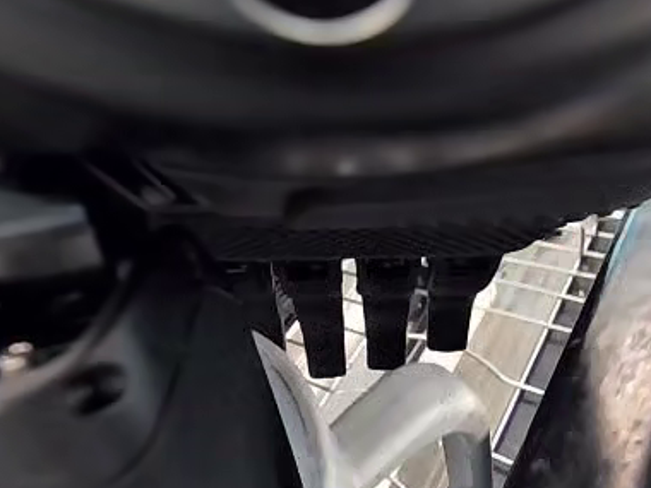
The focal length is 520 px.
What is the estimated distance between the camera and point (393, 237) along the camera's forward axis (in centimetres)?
8.4

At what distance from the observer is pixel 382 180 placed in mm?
64

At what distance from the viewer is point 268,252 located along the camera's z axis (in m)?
0.08

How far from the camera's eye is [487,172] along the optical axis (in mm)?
63

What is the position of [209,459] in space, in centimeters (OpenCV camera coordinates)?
(-1.3, 2.4, 5.7)

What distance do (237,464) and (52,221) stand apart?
3.2 cm

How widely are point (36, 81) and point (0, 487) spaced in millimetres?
38

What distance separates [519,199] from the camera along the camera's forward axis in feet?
0.22

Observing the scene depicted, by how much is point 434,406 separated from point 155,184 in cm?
8.0

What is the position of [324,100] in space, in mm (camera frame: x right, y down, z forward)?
(0, -15, 55)

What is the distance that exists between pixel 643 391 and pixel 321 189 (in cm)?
11.4

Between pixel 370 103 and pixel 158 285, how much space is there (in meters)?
0.03

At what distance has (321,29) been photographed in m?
0.05

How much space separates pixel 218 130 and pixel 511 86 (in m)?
0.03

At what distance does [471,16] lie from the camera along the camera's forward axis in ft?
0.15

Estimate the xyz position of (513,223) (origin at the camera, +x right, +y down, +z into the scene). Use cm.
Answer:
(2.7, -0.3, 7.3)

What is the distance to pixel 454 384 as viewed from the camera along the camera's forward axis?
0.395ft

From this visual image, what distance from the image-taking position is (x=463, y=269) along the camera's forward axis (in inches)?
5.38
